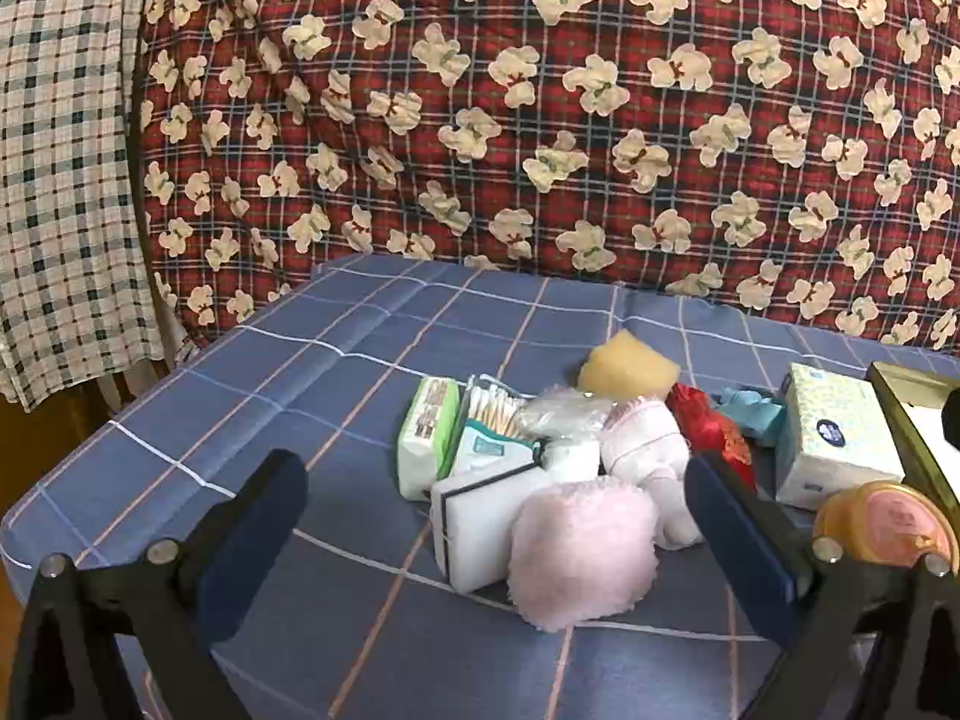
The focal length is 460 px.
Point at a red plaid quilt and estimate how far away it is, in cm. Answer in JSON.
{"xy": [581, 60], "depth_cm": 45.5}
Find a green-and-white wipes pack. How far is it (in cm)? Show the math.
Pixel: (425, 432)
Endpoints: (398, 433), (450, 443)
Span in the image = sqrt((450 - 398)**2 + (443 - 433)**2) = 53 px
True span ~ 2.9 cm
Depth = focal length * true span / span in the image = 460 * 2.9 / 53 = 25.2 cm
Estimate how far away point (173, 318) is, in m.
0.747
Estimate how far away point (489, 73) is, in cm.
48.0
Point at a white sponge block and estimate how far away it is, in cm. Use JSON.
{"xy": [470, 519], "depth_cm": 19.4}
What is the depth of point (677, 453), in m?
0.249
